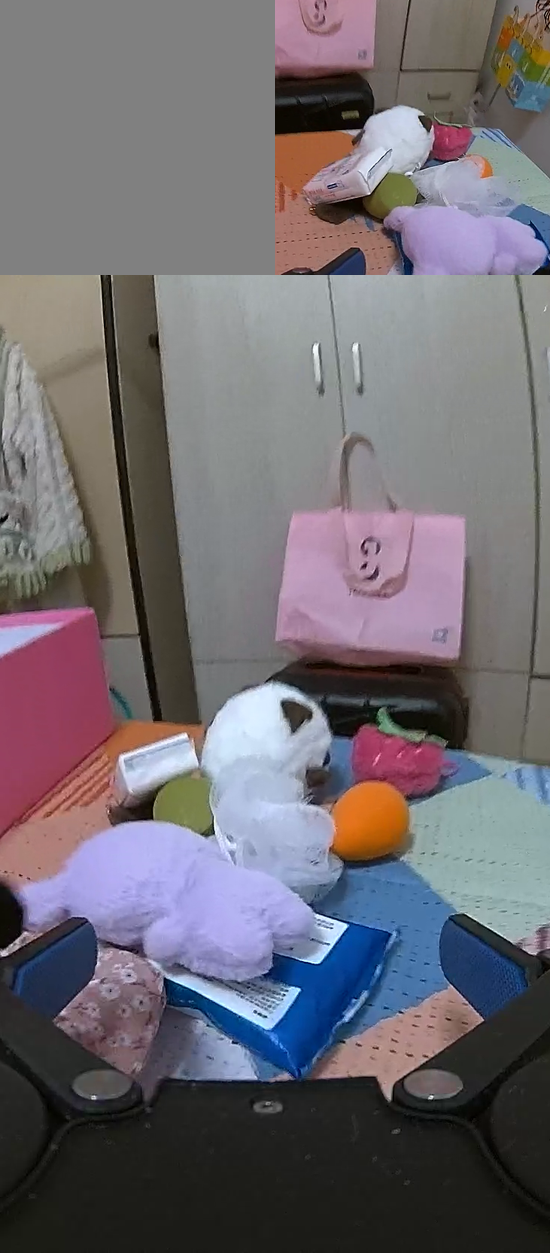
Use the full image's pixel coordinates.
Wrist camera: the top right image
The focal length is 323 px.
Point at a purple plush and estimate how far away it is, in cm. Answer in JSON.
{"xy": [465, 245], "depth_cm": 20.0}
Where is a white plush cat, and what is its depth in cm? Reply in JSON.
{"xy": [401, 135], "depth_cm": 29.4}
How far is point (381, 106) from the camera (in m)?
1.142
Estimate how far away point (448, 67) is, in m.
1.187
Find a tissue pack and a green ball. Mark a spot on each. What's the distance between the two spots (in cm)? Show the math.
Tissue pack: at (349, 178), depth ≈ 24.0 cm
Green ball: at (390, 195), depth ≈ 26.0 cm
Gap in the image plane ≈ 3.2 cm
Depth gap = 26.0 - 24.0 = 2.0 cm
Straight-line distance = √(gap in the image plane² + depth gap²) = √(3.2² + 2.0²) = 3.8 cm
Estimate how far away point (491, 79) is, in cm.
122.4
